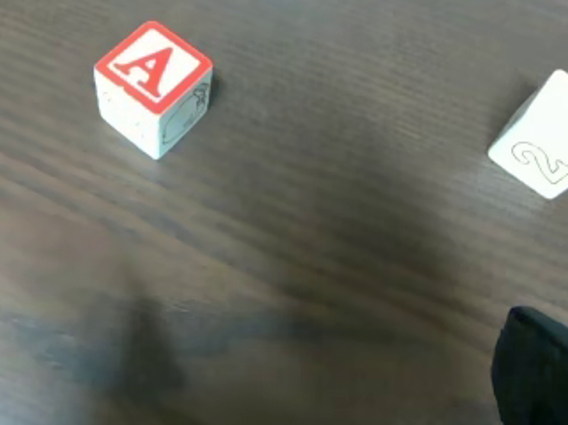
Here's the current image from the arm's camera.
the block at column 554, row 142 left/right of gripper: right
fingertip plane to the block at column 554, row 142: 109 mm
